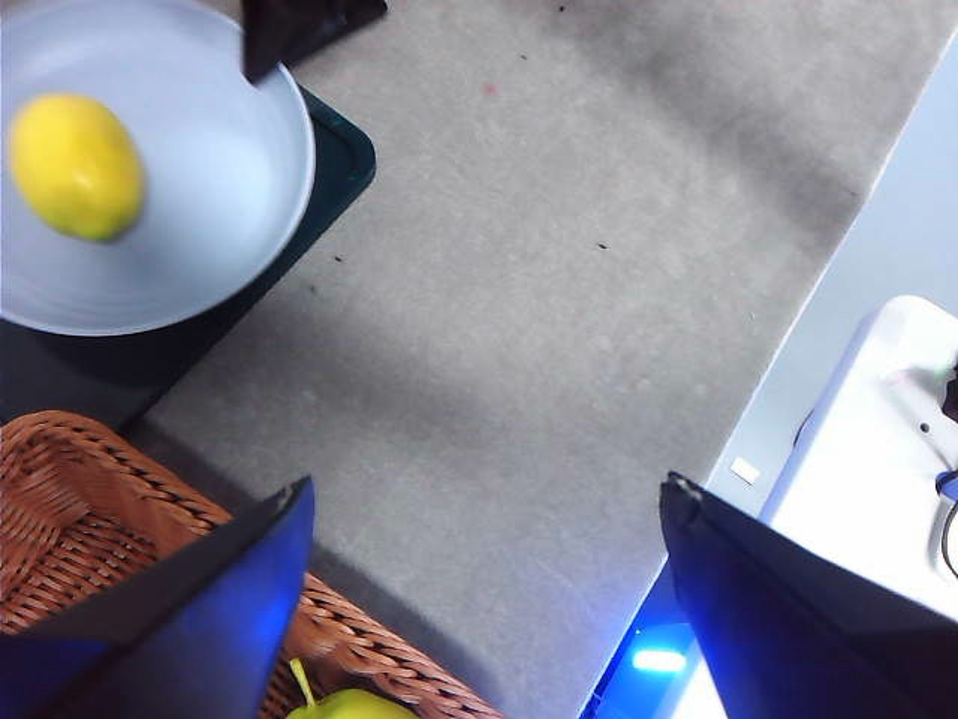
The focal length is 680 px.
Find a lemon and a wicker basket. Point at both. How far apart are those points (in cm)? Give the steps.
Lemon: at (75, 167), depth ~ 34.1 cm
Wicker basket: at (90, 511), depth ~ 34.6 cm
Difference across the image ~ 17.3 cm
Depth difference = 34.6 - 34.1 = 0.5 cm
Distance = sqrt(difference across the image**2 + depth difference**2) = sqrt(17.3**2 + 0.5**2) = 17.3 cm
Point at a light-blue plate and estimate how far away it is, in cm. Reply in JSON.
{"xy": [226, 180], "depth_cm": 41.4}
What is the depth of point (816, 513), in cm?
39.0
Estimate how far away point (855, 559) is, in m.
0.38
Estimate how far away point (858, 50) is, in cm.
50.9
